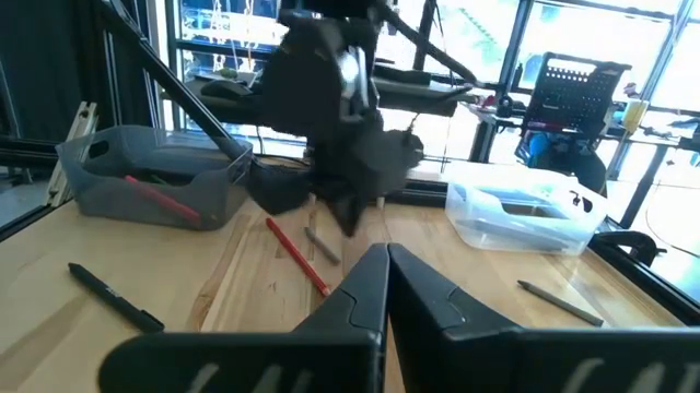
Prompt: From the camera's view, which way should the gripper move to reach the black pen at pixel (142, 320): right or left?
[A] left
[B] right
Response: A

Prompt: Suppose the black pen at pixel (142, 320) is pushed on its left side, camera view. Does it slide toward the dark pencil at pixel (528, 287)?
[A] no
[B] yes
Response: B

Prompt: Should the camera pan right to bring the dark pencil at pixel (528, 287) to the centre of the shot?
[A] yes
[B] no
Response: A

